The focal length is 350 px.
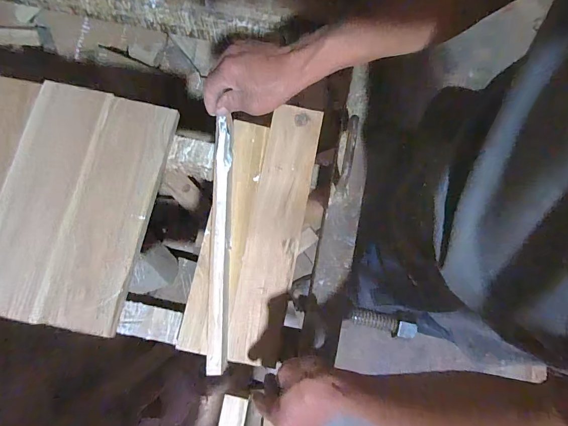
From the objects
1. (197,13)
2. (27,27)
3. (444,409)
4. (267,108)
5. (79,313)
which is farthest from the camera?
(27,27)

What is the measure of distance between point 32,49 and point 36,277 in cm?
84.0

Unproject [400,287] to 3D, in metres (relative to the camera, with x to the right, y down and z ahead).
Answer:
(0.196, 0.126, 0.596)

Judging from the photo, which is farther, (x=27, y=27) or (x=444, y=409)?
(x=27, y=27)

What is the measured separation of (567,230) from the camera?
23.0 cm

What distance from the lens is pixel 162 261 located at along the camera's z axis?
3.641 feet

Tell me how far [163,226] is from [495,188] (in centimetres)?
103.4

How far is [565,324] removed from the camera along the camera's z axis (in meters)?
0.24

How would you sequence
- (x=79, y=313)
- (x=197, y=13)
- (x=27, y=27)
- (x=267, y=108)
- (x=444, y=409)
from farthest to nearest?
(x=27, y=27)
(x=197, y=13)
(x=79, y=313)
(x=267, y=108)
(x=444, y=409)

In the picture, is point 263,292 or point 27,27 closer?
point 263,292

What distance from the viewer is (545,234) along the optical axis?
24.7 cm

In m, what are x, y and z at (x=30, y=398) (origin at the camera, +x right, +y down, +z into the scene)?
(-0.460, 0.337, 0.642)

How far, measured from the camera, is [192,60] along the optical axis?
4.088ft

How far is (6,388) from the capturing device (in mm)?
644

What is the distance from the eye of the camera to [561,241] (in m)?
0.23

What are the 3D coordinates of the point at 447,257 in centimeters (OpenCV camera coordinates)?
(15.7, 4.3, 34.0)

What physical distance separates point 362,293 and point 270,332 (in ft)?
0.56

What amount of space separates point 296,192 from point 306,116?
14.4cm

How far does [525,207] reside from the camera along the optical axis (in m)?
0.26

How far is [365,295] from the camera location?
0.60m

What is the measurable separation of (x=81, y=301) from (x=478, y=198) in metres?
0.58

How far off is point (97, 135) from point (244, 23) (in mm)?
366

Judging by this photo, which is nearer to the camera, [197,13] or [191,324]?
[191,324]
